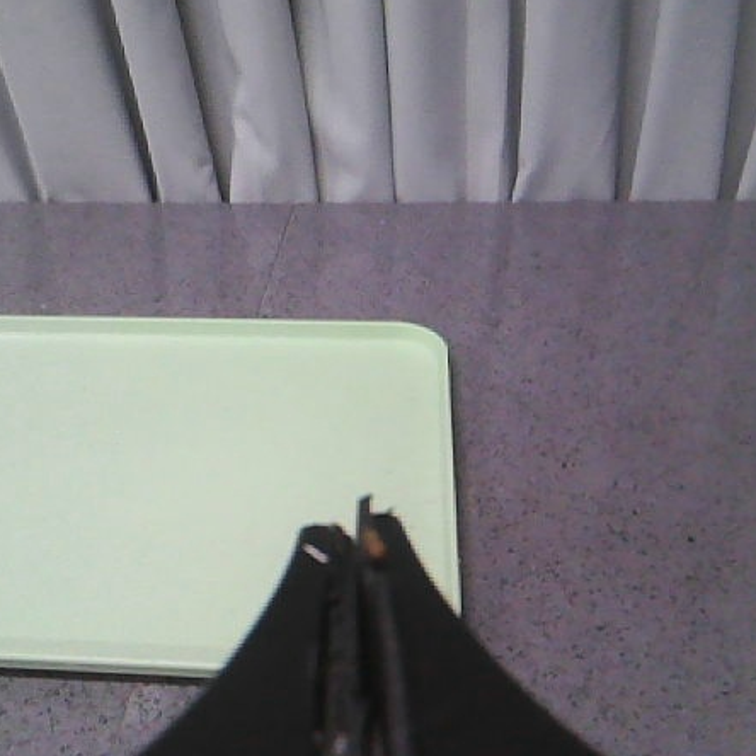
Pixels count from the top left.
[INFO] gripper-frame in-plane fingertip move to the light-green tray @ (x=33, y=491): Left: 6.2 inches, then down: 5.5 inches
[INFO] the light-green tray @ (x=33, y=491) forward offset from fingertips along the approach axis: 10.7 inches
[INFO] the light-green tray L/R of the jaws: Left
